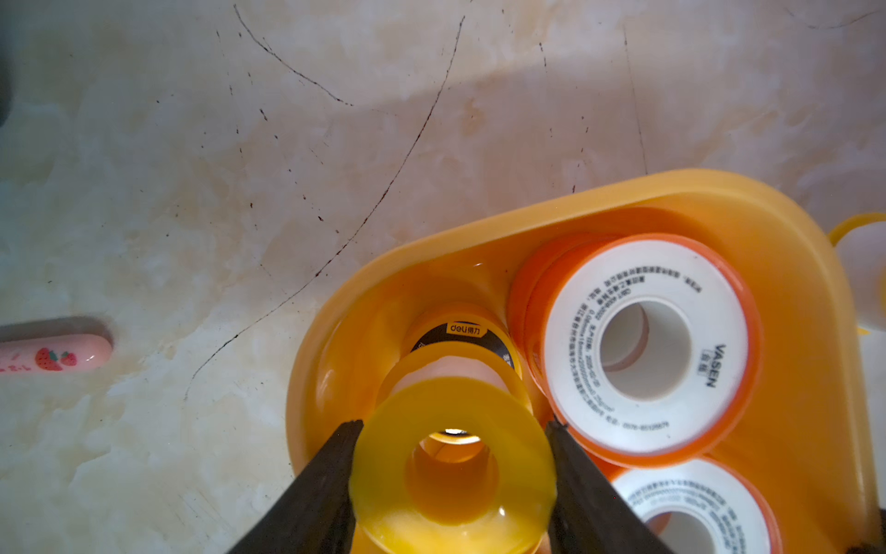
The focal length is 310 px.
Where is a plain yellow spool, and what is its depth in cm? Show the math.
Pixel: (451, 406)
Edge pixels: (352, 465), (554, 465)
Size in pixels = 554 − 352 = 202 px
True size ≈ 5.2 cm
Depth = focal length × true size ÷ size in pixels = 310 × 5.2 ÷ 202 = 8.0 cm
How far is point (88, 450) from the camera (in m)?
0.15
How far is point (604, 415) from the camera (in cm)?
9.9
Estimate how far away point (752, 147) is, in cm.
13.9
